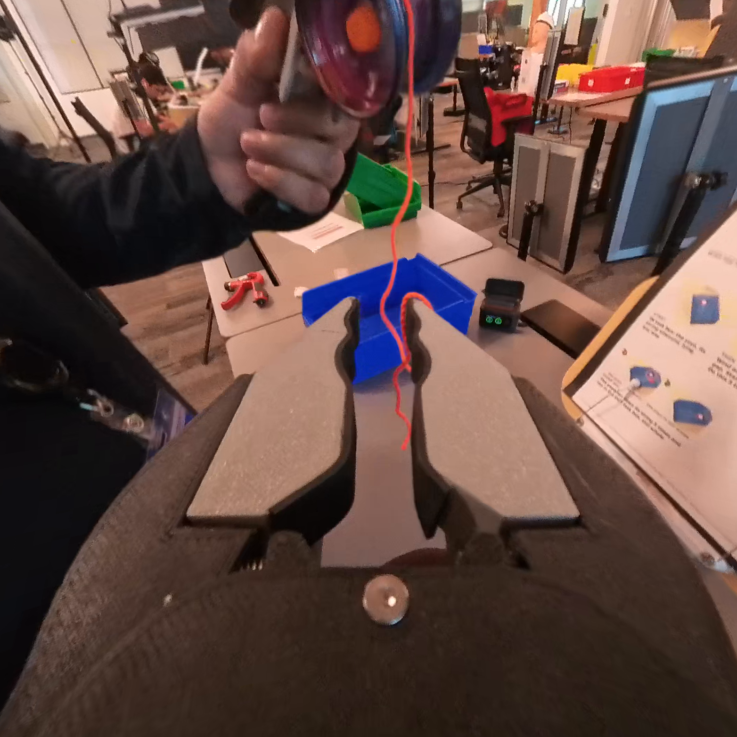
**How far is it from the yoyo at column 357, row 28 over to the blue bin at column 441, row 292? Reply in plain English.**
The distance is about 692mm.

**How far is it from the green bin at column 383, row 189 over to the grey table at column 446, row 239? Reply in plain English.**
The distance is about 261mm.

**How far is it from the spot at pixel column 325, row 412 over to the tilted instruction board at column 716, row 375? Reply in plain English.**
The distance is about 515mm.

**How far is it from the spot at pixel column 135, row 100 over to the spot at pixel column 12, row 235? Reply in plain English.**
The distance is about 4053mm.

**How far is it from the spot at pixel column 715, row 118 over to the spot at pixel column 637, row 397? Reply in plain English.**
The distance is about 507mm.

